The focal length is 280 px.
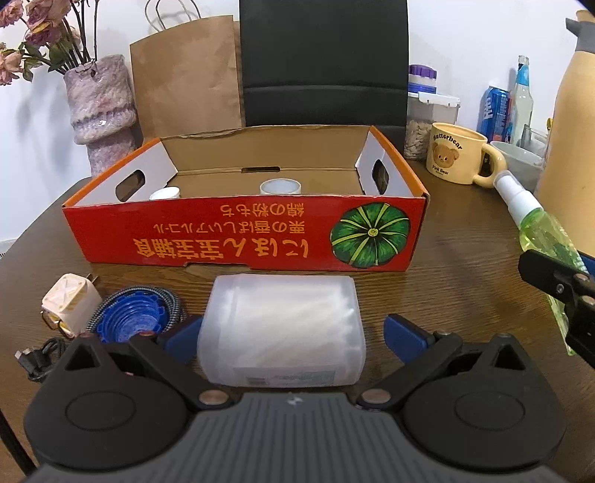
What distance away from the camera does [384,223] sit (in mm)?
191

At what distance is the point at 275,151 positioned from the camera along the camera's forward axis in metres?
0.39

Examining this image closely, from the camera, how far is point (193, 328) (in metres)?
0.12

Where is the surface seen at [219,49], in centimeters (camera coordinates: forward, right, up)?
(35.7, -12.5, 32.6)

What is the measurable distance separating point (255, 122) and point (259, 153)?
5.1 centimetres

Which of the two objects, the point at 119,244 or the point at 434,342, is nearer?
the point at 434,342

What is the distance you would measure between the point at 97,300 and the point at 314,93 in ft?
1.25

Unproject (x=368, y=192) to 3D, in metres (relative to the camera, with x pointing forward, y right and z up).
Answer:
(0.320, 0.087, 0.067)

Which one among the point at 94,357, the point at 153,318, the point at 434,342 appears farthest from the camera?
the point at 153,318

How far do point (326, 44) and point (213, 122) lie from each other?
0.22 m

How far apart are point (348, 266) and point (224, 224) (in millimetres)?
101

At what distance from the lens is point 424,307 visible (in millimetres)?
190

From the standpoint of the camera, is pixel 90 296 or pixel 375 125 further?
pixel 375 125

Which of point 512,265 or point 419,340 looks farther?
point 512,265

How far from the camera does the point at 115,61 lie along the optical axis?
32.2 centimetres

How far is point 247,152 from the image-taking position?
1.291ft

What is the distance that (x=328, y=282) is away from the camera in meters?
0.16

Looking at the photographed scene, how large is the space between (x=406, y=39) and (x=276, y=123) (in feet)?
0.82

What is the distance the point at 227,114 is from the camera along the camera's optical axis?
0.41 m

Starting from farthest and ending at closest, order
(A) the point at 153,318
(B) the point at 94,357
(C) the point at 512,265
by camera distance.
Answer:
(C) the point at 512,265
(A) the point at 153,318
(B) the point at 94,357

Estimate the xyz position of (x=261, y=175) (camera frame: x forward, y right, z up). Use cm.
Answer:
(39.4, -5.0, 10.6)

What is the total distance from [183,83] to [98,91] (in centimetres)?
15.5

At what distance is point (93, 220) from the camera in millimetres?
205
